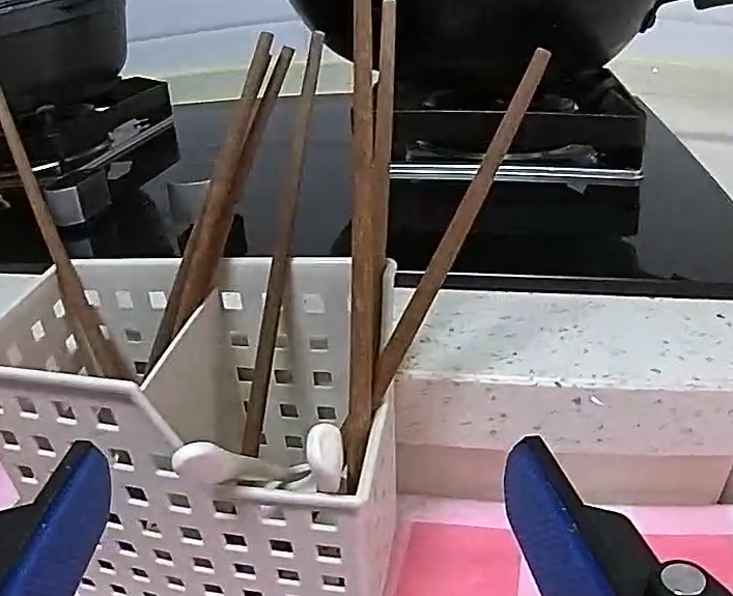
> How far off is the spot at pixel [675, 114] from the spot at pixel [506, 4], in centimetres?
Around 37.3 cm
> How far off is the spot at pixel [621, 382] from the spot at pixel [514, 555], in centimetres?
Around 10.3 cm
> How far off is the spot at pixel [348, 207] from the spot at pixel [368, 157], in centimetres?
Around 21.4 cm
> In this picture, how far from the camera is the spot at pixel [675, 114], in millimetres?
Around 619 mm
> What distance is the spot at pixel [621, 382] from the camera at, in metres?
Around 0.242 m
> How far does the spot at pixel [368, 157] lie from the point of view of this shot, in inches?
Around 7.8 in
